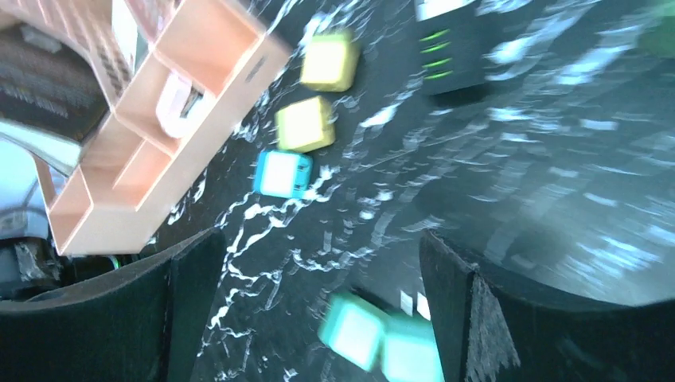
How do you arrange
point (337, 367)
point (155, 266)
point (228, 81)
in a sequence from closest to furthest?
point (155, 266) < point (337, 367) < point (228, 81)

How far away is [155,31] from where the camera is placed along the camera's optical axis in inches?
13.98

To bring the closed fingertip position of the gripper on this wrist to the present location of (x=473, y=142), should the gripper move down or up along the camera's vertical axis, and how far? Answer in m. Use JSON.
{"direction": "up", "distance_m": 0.057}

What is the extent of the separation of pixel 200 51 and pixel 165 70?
4.0 cm

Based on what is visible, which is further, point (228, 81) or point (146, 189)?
point (146, 189)

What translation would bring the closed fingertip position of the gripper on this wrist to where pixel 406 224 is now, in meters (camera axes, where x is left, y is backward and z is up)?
(-0.063, -0.132, -0.007)

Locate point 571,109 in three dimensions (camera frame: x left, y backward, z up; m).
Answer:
(-0.160, -0.235, 0.058)

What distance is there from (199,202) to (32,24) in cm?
31.0

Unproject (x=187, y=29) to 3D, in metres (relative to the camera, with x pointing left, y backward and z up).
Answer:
(0.147, -0.333, 0.161)

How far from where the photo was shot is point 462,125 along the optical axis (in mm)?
269

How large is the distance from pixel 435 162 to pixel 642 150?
12.9cm

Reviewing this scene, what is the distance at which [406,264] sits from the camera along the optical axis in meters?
0.277

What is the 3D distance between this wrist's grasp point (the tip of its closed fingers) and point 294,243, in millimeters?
189

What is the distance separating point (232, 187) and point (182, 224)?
0.293 ft

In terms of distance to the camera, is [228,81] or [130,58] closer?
[228,81]

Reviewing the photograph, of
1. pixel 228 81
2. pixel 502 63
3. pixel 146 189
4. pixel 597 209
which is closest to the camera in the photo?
pixel 597 209

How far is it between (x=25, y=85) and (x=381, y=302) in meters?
0.422

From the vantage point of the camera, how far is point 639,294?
205 mm

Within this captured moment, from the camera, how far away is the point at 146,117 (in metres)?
0.372

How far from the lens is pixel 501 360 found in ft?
0.249

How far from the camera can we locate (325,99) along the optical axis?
33.7cm

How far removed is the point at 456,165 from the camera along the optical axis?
0.878 feet

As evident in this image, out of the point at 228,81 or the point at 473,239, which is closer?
the point at 473,239

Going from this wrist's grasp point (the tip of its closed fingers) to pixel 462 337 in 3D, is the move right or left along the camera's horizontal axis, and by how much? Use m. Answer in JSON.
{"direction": "right", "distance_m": 0.044}

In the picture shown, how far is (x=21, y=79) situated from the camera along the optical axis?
360mm

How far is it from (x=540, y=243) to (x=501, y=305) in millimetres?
188

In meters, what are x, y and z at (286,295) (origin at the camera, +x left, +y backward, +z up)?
(0.049, -0.329, -0.096)
